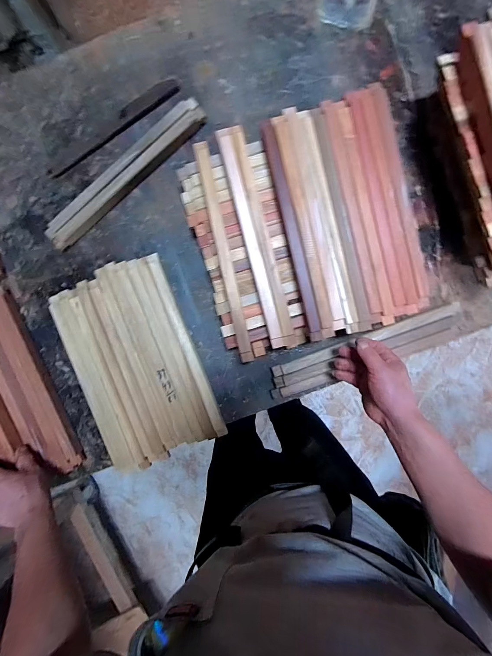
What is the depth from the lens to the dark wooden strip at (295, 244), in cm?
46.3
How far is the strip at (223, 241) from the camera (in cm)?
46.7
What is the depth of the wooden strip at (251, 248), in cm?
46.2
